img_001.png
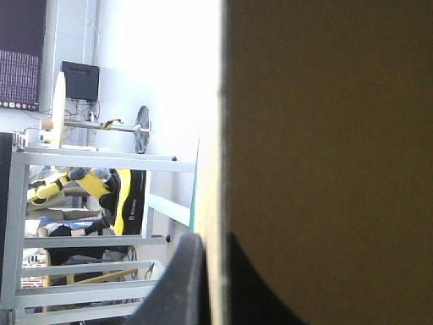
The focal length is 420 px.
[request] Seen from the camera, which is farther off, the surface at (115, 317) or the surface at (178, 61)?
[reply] surface at (178, 61)
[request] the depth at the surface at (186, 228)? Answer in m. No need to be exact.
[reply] 2.7
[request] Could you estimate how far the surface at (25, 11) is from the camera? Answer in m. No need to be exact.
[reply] 4.9
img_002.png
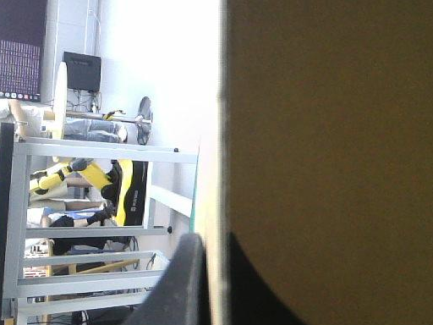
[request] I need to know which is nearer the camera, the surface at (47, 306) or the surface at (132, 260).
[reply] surface at (47, 306)
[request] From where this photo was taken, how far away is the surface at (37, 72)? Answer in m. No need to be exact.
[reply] 5.1
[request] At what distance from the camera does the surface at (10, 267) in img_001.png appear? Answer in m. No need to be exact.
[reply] 1.6
